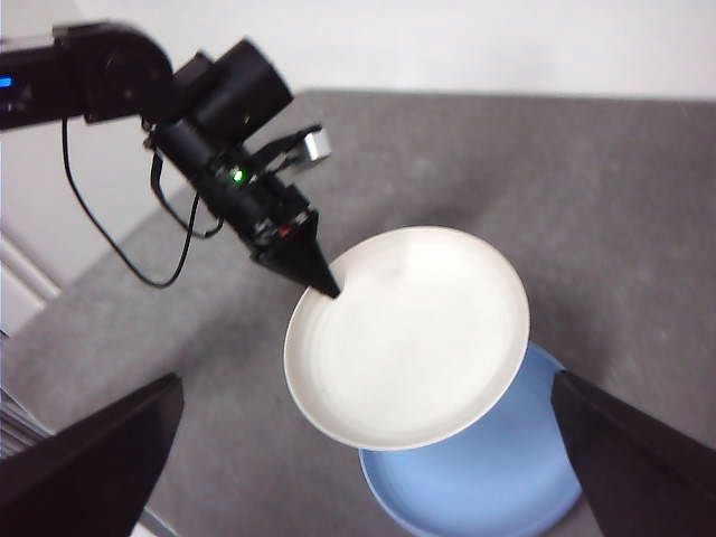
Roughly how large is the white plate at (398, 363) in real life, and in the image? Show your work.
True size ~ 19.5 cm
Opposite edges: (319, 428), (496, 251)
Size in pixels = sqrt((496 - 319)**2 + (428 - 251)**2) = 250 px
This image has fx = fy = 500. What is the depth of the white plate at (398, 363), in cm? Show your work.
Depth = focal length * true size / size in pixels = 500 * 19.5 / 250 = 39.0 cm
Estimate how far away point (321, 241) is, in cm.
70.8
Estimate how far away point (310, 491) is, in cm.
46.7
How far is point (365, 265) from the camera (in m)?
0.461
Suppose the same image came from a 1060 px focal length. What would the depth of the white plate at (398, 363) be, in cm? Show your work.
Depth = focal length * true size / size in pixels = 1060 * 19.5 / 250 = 82.7 cm
